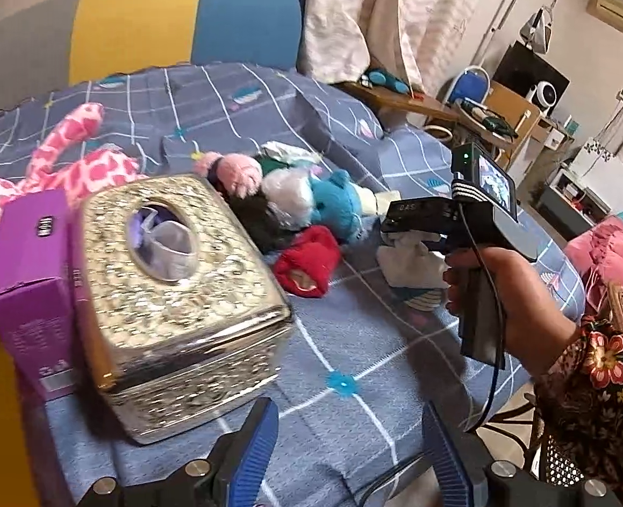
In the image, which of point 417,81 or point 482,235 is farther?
point 417,81

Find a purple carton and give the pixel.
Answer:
(29, 273)

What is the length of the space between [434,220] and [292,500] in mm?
252

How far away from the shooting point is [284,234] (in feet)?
1.201

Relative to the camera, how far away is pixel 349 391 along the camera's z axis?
0.247 m

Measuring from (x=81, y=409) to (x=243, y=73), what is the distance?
80.0 cm

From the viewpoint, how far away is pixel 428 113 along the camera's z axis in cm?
116.2

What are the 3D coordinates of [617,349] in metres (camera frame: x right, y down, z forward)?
(0.225, 0.058, 0.158)

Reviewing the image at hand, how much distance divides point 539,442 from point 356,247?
1.705 ft

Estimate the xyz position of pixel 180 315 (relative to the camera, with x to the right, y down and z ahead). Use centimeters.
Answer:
(-6.5, 2.8, 15.3)

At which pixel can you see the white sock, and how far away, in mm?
(410, 267), 359 mm

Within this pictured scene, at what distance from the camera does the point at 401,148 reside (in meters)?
0.636

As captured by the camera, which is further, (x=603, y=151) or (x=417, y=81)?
(x=603, y=151)

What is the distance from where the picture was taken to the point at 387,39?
106.7cm

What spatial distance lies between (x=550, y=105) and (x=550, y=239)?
202.9 cm

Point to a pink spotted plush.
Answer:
(74, 170)

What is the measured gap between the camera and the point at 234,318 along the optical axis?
0.536 ft

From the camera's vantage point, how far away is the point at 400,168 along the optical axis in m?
0.609

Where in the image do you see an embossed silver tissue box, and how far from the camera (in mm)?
[179,294], 161 mm

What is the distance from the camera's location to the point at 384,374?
26.8 cm

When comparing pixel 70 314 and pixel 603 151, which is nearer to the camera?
pixel 70 314
